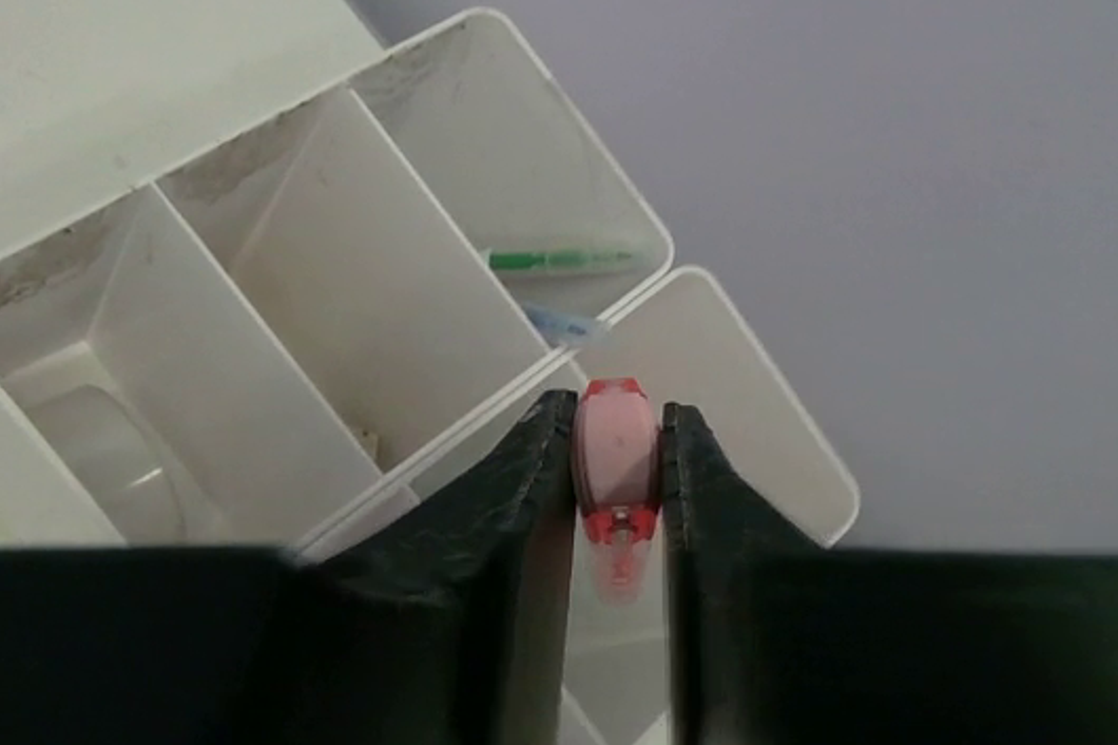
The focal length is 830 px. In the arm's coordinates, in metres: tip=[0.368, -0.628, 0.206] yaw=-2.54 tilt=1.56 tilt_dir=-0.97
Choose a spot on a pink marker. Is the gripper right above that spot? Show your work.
Pink marker: at (614, 425)
Going straight down, the gripper lands at: (268, 644)
Gap right in the picture ≈ -0.012 m, ignoring height (the point only appears right of the landing spot because of the viewpoint)
Gap up in the picture ≈ -0.011 m, ignoring height (the point only appears above the landing spot because of the viewpoint)
Picture right, in the arm's axes = (cos(yaw), sin(yaw)) = (cos(-2.54), sin(-2.54)) = (-0.824, -0.566)
Picture up, in the arm's axes = (-sin(yaw), cos(yaw)) = (0.566, -0.824)
Move = gap right × picture right + gap up × picture up = -0.012 × (-0.824, -0.566) + (-0.011) × (0.566, -0.824) = (0.004, 0.016) m
Goal = tip + move = (0.368, -0.628) + (0.004, 0.016) = (0.372, -0.612) m
Distance to move = √(0.004² + 0.016²) = 0.016 m
Lined up (within 0.02 m)? 0.016 < 0.02, so yes
